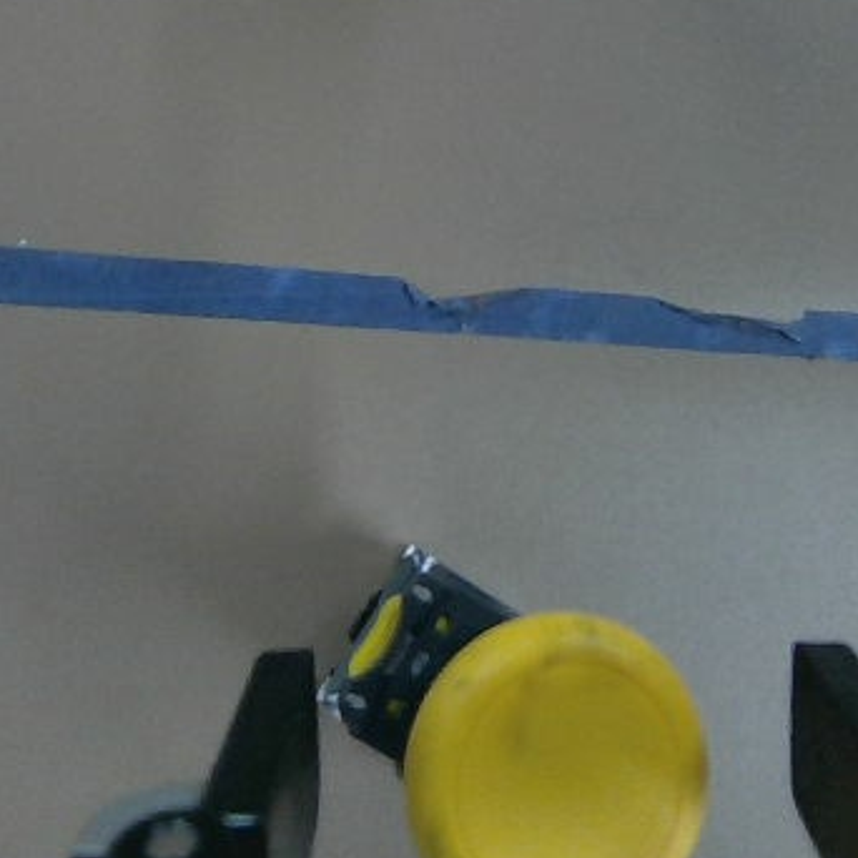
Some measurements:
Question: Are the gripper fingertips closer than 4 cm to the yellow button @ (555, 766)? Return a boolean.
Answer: True

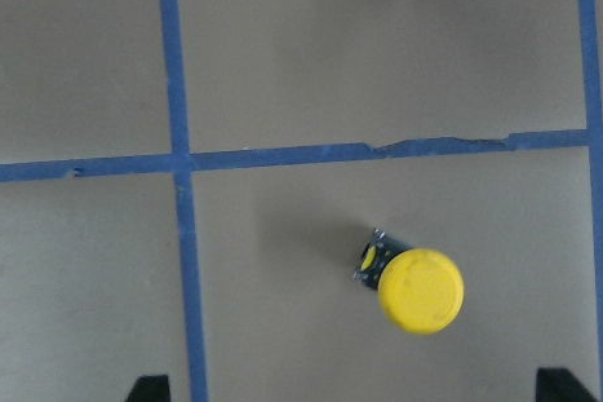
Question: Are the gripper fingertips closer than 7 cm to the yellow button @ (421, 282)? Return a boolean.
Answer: False

